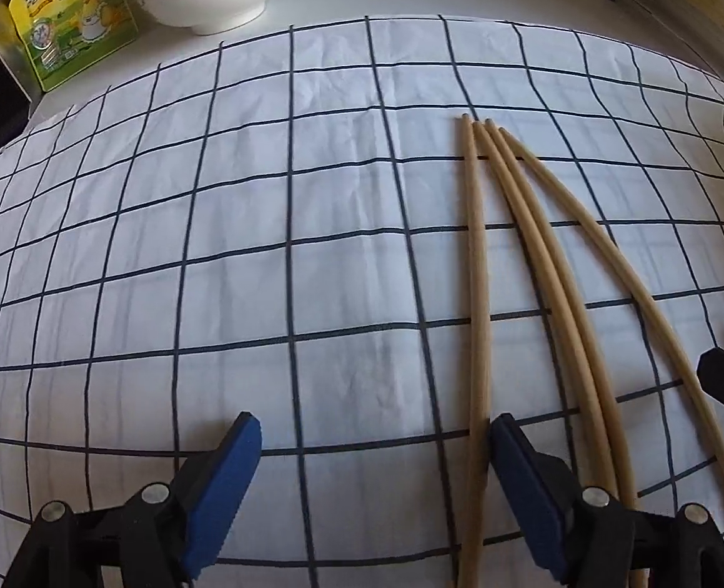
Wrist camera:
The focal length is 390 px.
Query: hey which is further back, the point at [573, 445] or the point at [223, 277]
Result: The point at [223, 277].
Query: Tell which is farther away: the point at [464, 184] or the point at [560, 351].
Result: The point at [464, 184].
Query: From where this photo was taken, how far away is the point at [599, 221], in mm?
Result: 148 mm.
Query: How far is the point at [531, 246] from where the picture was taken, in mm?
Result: 140 mm.
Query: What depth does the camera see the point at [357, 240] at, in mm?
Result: 146 mm.
